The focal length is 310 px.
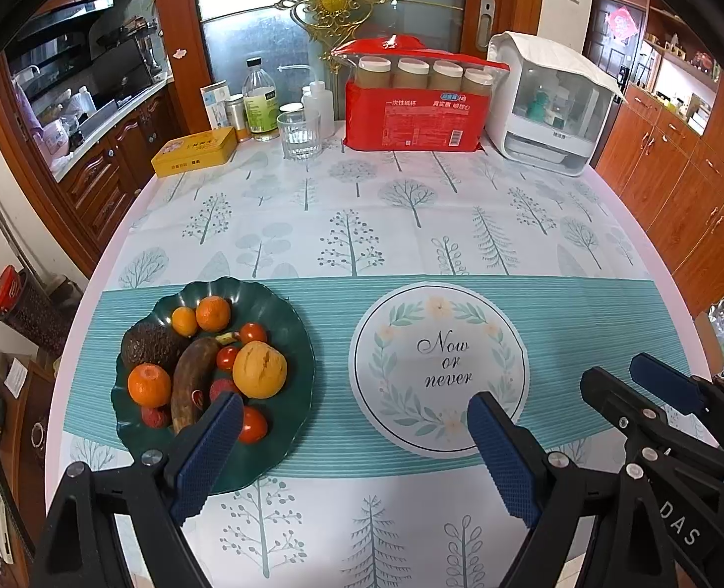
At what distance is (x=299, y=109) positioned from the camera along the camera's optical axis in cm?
56.0

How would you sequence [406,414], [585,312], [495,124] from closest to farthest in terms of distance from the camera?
1. [406,414]
2. [585,312]
3. [495,124]

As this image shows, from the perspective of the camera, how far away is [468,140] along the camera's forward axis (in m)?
0.551

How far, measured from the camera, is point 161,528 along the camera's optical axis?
4.1 centimetres

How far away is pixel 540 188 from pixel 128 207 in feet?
5.860

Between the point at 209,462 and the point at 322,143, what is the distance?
2.079 feet

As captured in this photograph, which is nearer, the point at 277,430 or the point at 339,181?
the point at 277,430

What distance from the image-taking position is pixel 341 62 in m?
0.402

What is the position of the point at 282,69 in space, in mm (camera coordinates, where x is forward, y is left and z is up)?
(508, 163, 487)

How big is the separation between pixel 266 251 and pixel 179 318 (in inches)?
5.95

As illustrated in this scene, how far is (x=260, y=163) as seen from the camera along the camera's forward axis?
0.538 meters

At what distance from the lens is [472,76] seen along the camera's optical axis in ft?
1.425

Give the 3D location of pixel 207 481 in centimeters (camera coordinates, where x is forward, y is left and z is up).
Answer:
(7.1, 4.7, -5.7)

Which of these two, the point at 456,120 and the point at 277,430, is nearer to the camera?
the point at 277,430

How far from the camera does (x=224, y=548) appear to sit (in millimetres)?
188

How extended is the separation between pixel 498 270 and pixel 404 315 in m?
0.155

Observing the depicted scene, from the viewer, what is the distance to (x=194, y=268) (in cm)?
38.1
